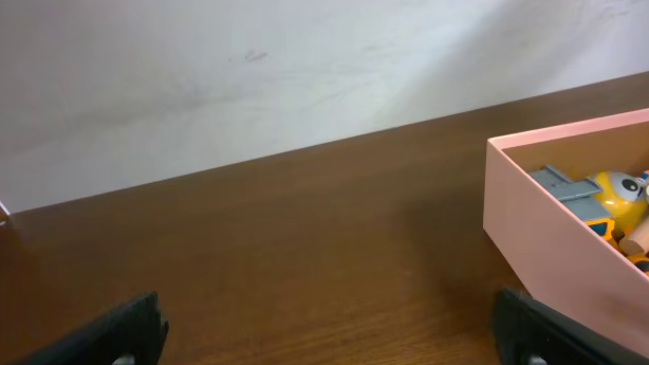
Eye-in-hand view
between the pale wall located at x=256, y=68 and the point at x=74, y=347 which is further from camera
the pale wall located at x=256, y=68
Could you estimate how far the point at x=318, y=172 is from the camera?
54.3 centimetres
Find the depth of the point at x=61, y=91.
56.4 centimetres
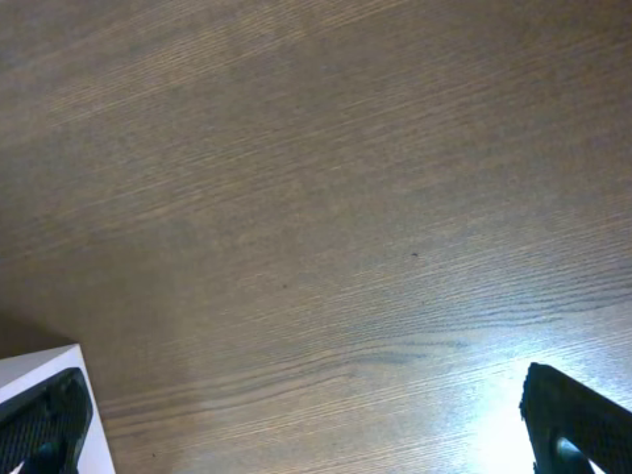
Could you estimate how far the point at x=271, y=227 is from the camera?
35.1 centimetres
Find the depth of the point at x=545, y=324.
34.8 centimetres
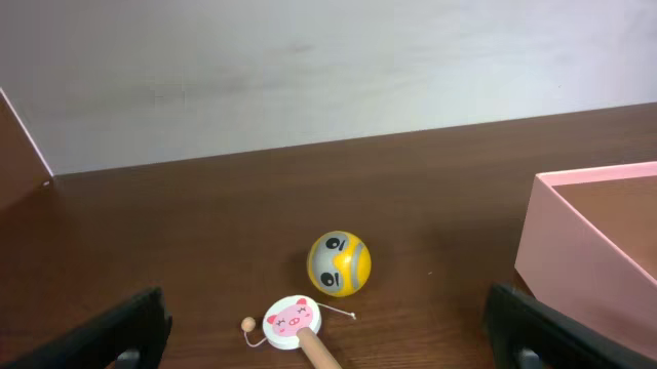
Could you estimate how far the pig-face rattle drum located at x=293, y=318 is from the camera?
28.4 centimetres
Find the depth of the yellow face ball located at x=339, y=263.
27.9 centimetres
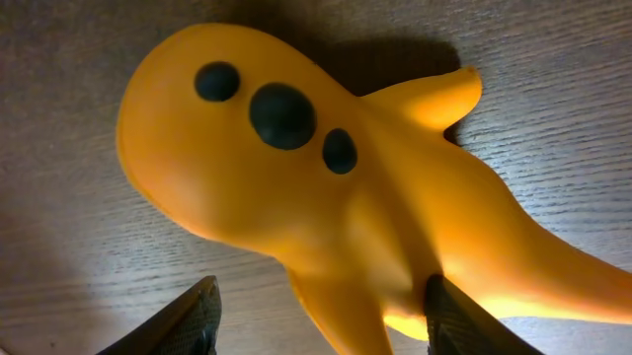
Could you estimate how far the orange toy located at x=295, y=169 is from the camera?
7.3 centimetres
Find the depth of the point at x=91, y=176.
14.4 centimetres
